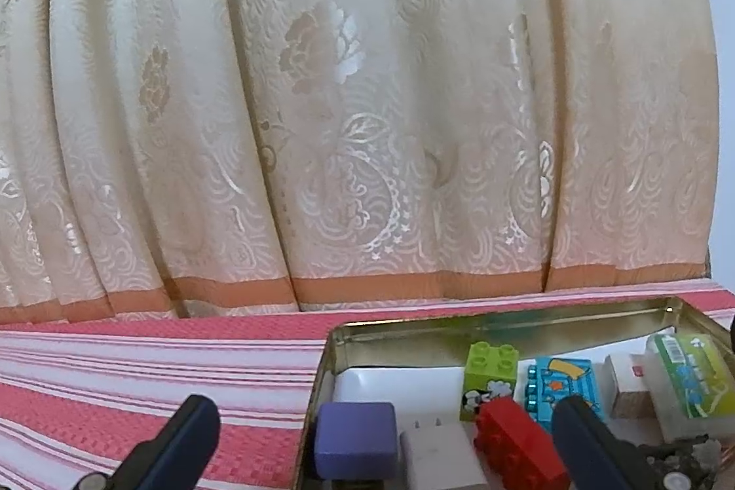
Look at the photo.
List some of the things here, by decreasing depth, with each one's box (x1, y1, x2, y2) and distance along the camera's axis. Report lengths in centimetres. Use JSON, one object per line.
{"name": "green toy brick", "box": [461, 342, 519, 421], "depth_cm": 22.4}
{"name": "blue toy brick", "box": [525, 357, 604, 433], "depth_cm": 22.1}
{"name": "small white box", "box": [605, 352, 654, 419], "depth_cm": 20.8}
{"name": "purple block", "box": [314, 402, 399, 480], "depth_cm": 17.7}

